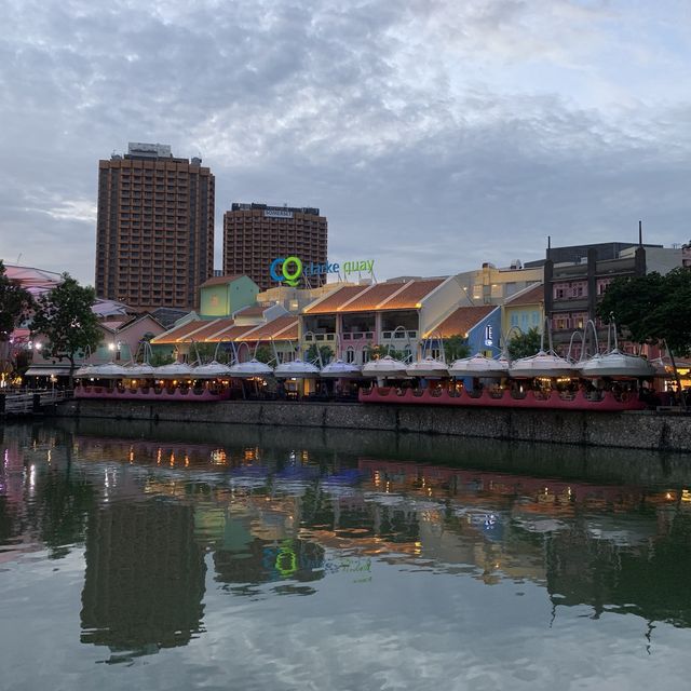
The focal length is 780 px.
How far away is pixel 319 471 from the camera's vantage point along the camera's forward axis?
130ft

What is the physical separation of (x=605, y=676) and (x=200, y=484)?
2388 centimetres

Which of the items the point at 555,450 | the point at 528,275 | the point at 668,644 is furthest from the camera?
the point at 528,275

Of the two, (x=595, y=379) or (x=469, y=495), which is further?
(x=595, y=379)

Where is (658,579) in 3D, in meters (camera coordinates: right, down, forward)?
(7.63, 5.71, 18.97)

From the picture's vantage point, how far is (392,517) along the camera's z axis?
26.6 metres

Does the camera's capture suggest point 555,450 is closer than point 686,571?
No

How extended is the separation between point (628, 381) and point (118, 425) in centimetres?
4483

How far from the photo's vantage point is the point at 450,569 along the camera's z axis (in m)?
19.4

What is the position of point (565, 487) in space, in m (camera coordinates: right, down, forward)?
(9.42, 6.09, 33.31)

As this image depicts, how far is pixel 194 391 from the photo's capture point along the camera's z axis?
72.8 metres

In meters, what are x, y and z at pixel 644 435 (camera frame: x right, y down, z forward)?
(17.43, 5.26, 45.34)

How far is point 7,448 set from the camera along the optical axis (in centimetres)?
5138

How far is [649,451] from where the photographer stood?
44.7 m

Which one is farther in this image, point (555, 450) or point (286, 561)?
point (555, 450)

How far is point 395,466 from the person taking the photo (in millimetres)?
41156

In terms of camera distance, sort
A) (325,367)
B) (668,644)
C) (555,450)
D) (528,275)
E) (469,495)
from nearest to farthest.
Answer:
(668,644), (469,495), (555,450), (325,367), (528,275)

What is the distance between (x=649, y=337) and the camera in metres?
47.4

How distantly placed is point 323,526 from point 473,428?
31264 mm

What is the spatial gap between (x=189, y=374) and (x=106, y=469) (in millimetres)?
34792

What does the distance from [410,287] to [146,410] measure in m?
29.3

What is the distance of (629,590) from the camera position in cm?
1803

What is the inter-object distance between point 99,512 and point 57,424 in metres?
51.3
